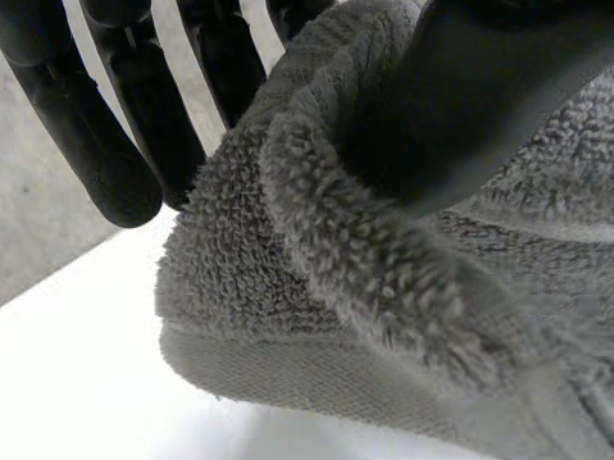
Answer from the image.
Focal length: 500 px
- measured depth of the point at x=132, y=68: 14 cm
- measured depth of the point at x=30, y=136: 53 cm
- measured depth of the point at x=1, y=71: 50 cm
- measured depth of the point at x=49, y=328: 47 cm
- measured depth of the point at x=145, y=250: 53 cm
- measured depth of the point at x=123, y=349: 39 cm
